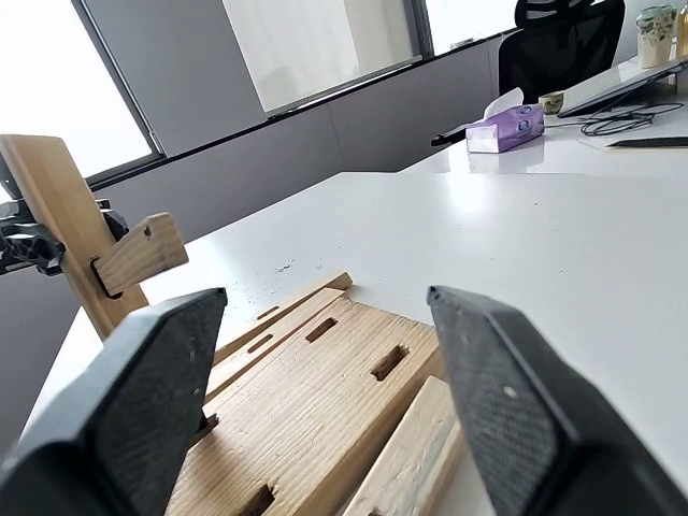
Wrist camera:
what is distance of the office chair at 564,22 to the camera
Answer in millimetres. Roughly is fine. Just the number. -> 1332
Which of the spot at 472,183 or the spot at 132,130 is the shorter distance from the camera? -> spot at 472,183
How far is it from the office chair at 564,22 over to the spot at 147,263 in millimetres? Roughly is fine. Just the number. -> 1876
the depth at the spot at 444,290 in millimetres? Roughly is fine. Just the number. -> 95
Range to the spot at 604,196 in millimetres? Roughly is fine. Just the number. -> 398
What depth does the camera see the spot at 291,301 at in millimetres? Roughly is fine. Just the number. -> 388
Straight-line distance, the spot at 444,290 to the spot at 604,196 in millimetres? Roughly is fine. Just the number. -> 436
